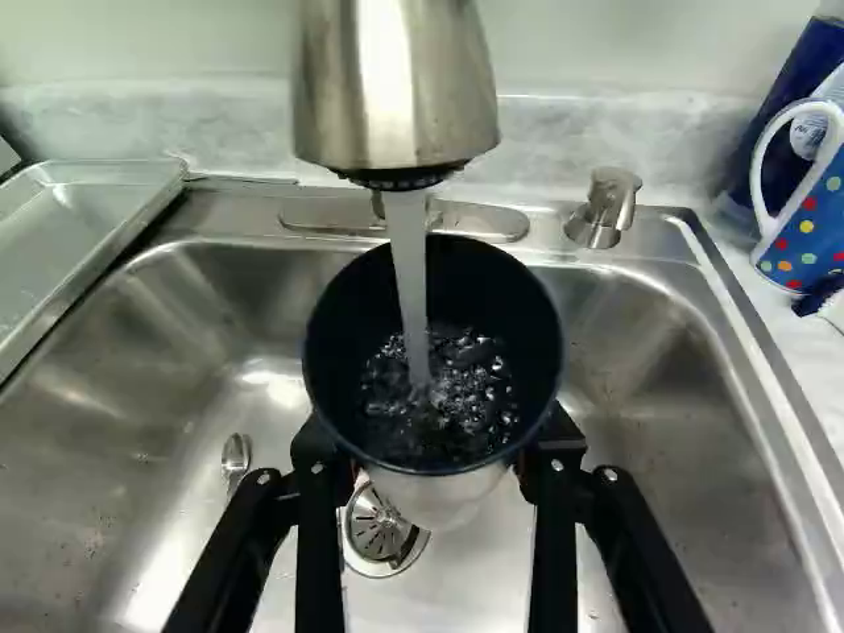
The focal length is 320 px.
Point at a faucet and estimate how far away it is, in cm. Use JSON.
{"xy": [599, 220], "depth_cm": 29.4}
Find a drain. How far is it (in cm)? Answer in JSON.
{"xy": [385, 543], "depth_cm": 35.6}
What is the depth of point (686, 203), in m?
0.35
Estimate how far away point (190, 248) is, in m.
0.32
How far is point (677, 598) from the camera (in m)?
0.08
